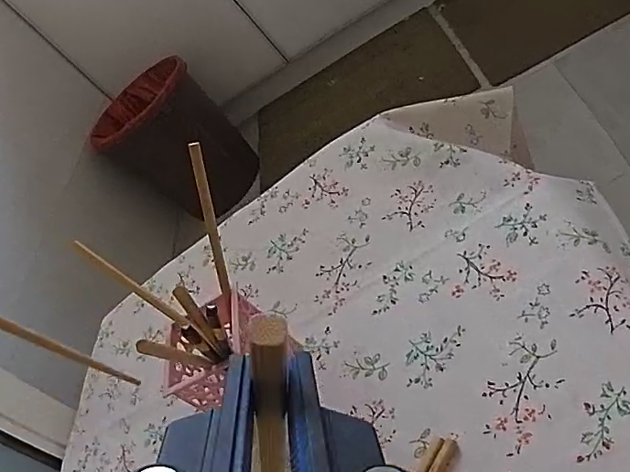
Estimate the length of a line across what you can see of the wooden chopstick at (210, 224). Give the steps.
Real size ≈ 12.4 cm
Edges: (193, 142), (226, 298)
Size in pixels = √((226 - 193)² + (298 - 142)²) = 159 px
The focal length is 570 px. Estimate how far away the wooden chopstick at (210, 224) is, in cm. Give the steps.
Distance = focal length · real size / size in pixels = 570 · 12.4 / 159 = 44.5 cm
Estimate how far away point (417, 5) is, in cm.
119.2
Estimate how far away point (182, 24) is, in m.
1.202
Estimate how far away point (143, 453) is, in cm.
54.2
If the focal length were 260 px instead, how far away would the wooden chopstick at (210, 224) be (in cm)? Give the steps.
Distance = focal length · real size / size in pixels = 260 · 12.4 / 159 = 20.3 cm
